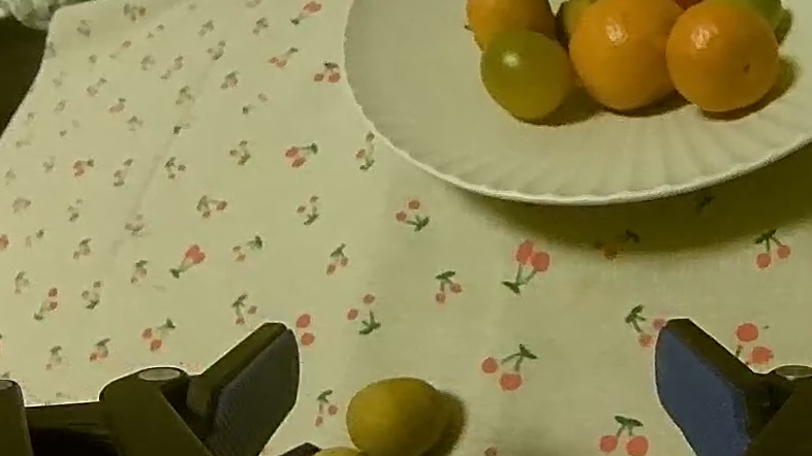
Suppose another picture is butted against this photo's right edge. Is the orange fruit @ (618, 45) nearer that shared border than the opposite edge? Yes
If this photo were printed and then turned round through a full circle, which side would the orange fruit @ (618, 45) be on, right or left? Right
